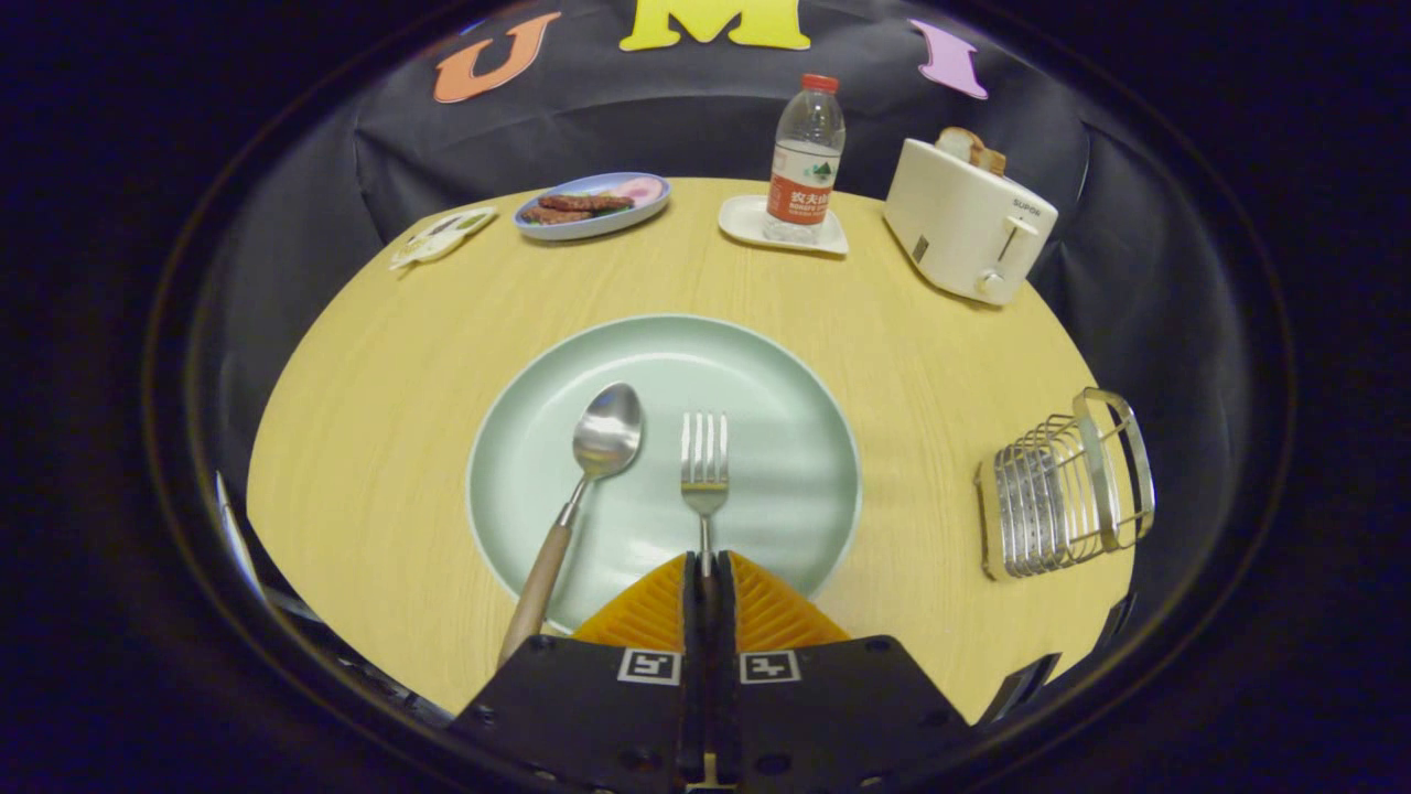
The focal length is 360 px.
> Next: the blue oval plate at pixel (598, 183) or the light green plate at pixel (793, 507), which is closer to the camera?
the light green plate
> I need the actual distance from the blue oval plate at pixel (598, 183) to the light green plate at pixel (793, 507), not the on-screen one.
55.9 centimetres
